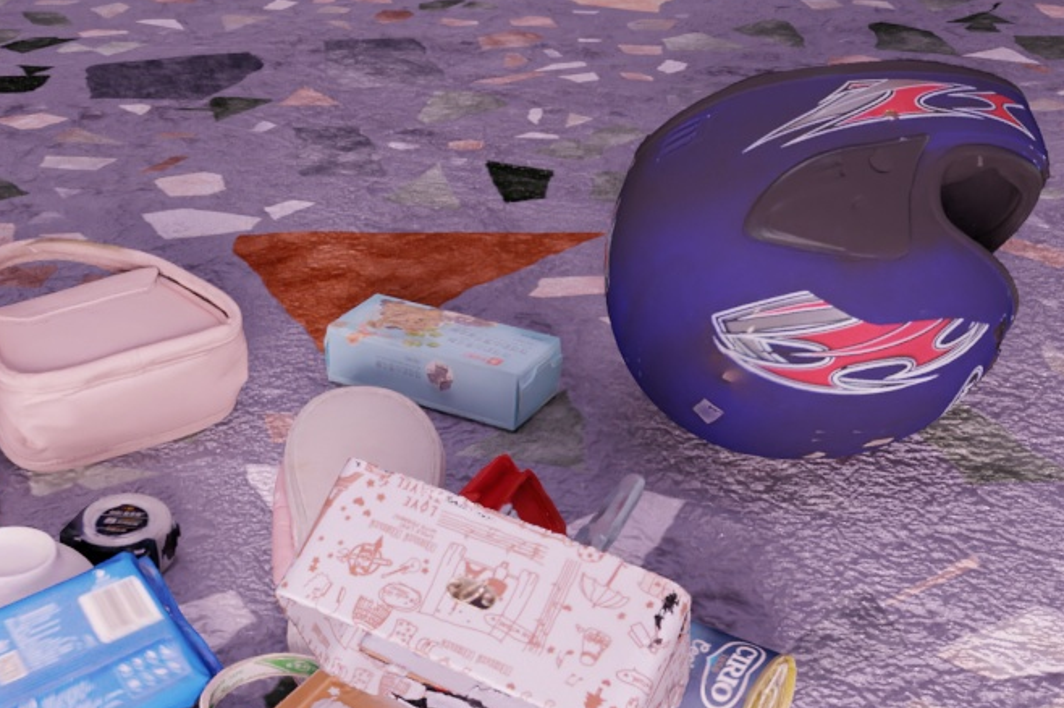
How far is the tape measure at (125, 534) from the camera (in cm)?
96.0
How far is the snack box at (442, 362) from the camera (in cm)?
115.9
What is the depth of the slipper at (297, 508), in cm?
93.2
